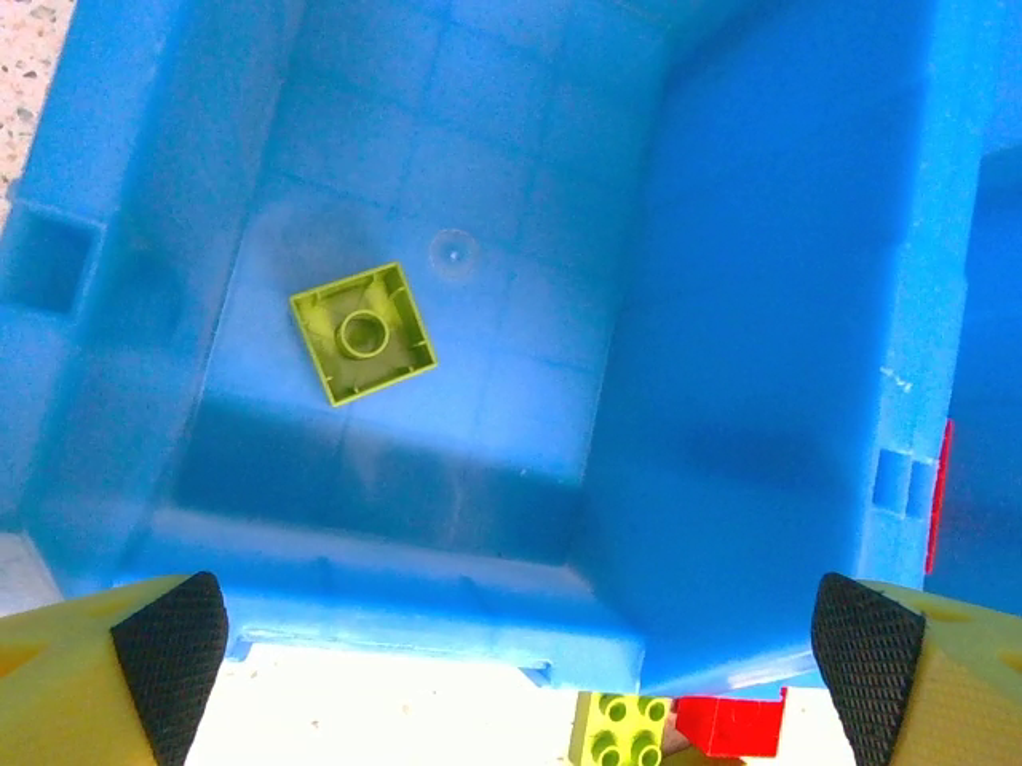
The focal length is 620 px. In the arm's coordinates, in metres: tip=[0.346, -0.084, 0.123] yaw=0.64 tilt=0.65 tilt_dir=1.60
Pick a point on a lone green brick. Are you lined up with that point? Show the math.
Lone green brick: at (363, 334)
Spot straight below the gripper: (381, 505)
Error right in the picture ≈ -0.008 m
Error up in the picture ≈ 0.052 m
Picture right, in the arm's axes = (cos(yaw), sin(yaw)) = (cos(0.64), sin(0.64)) = (0.802, 0.597)
Picture up, in the arm's axes = (-sin(yaw), cos(yaw)) = (-0.597, 0.802)
Move = error right × picture right + error up × picture up = -0.008 × (0.802, 0.597) + 0.052 × (-0.597, 0.802) = (-0.037, 0.037) m
New position = tip + move = (0.346, -0.084) + (-0.037, 0.037) = (0.309, -0.047) m
Length of the move = √((-0.037)² + 0.037²) = 0.052 m
Lined up (within 0.02 m)? 0.052 ≥ 0.02, so no
